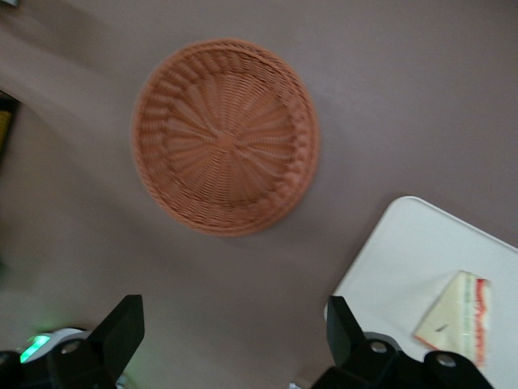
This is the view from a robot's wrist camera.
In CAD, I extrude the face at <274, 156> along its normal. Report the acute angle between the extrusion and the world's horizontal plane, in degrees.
90 degrees
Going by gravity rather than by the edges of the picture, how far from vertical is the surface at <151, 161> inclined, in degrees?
33 degrees
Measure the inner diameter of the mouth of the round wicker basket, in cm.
27.4cm
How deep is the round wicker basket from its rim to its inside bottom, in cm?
4.6cm
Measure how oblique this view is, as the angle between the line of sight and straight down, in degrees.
14 degrees
